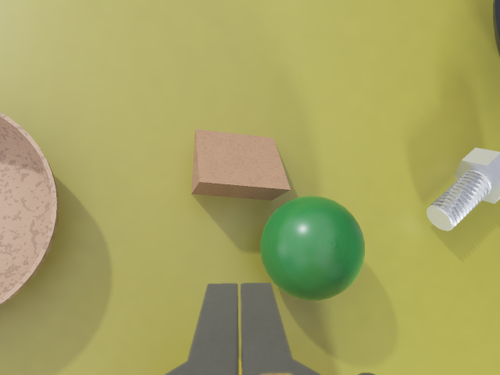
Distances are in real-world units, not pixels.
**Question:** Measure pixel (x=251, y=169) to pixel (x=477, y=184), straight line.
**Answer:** 148 mm.

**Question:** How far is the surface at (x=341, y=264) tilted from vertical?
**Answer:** 67 degrees.

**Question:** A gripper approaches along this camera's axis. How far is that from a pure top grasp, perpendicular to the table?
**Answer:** 18 degrees.

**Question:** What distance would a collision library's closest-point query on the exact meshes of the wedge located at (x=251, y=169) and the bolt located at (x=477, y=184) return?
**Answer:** 99 mm.

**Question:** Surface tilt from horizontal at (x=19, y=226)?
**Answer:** 0 degrees.

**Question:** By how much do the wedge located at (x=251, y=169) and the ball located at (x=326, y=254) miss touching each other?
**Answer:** 5 mm.

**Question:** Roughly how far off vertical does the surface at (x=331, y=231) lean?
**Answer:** 80 degrees.

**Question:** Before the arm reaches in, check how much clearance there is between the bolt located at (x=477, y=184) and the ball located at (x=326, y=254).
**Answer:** 61 mm.

